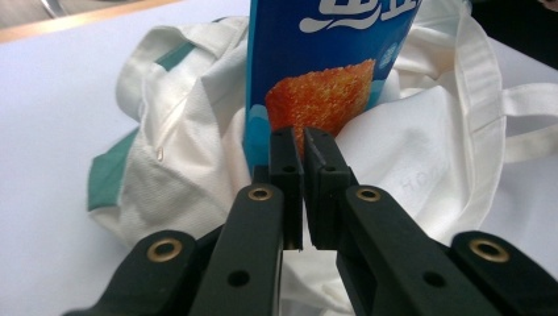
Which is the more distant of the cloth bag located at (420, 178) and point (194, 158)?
the cloth bag located at (420, 178)
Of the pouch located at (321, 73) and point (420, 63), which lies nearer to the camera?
the pouch located at (321, 73)
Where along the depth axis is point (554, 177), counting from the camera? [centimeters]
28.8 cm
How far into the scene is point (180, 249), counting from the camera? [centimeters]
6.2 cm
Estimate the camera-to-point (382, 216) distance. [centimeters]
6.8 cm
